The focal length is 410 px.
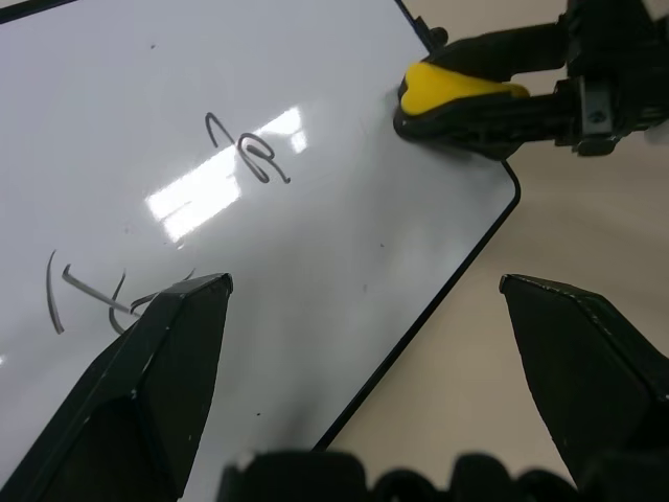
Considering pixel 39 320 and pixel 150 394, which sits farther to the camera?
pixel 39 320

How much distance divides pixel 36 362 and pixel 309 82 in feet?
0.50

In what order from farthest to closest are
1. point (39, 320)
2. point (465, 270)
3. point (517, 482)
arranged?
point (465, 270) > point (39, 320) > point (517, 482)

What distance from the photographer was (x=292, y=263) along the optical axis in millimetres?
169

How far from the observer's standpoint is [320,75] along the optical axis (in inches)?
7.53

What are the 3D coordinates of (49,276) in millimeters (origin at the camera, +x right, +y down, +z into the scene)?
(-90, 7, 129)

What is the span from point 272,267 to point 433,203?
0.304ft

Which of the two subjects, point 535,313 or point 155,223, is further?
point 155,223

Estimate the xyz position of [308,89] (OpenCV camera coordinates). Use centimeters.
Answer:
(-1.2, -7.4, 18.7)

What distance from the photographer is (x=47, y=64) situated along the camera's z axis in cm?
13.9

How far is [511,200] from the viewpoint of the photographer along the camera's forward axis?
239 millimetres

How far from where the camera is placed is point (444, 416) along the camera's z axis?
0.19 m

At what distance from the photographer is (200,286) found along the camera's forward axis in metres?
0.09

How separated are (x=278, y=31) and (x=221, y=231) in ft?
0.32

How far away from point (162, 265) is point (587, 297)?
128 mm

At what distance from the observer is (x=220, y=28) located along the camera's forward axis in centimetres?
17.2

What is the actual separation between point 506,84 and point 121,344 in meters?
0.21

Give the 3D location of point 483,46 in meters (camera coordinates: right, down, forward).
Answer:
(0.070, -0.098, 0.193)

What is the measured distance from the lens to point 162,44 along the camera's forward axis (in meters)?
0.16

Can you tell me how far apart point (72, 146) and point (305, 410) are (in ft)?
0.41

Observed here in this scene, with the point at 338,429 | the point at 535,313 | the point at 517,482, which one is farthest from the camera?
the point at 338,429

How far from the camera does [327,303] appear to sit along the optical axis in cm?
17.3

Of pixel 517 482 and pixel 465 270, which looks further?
pixel 465 270
